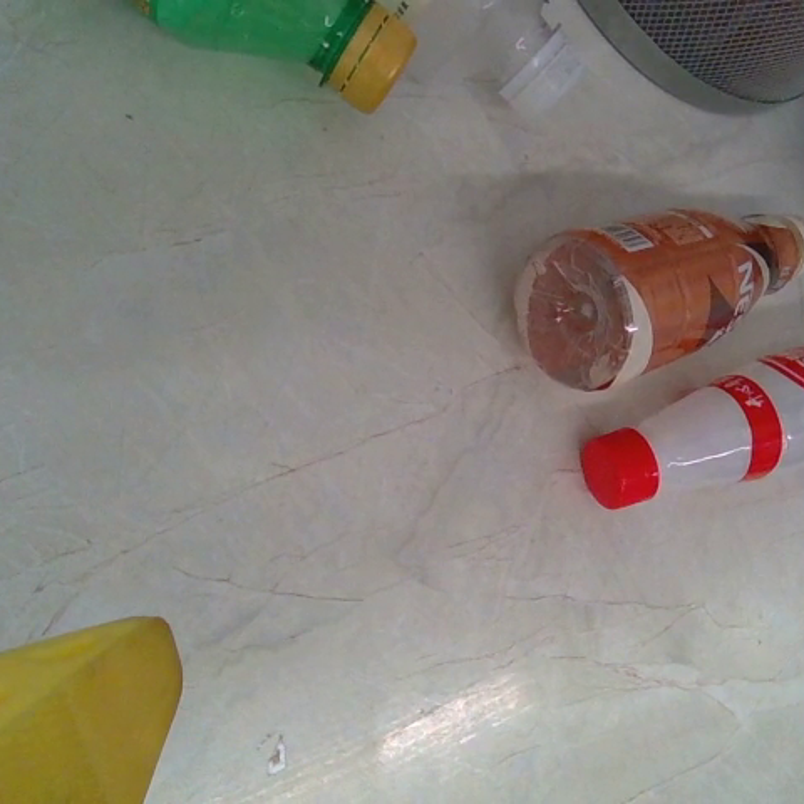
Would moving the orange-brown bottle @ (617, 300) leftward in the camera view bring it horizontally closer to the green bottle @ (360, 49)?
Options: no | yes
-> yes
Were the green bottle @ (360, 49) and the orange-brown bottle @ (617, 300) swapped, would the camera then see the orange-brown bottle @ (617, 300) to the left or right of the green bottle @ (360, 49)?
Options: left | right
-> left
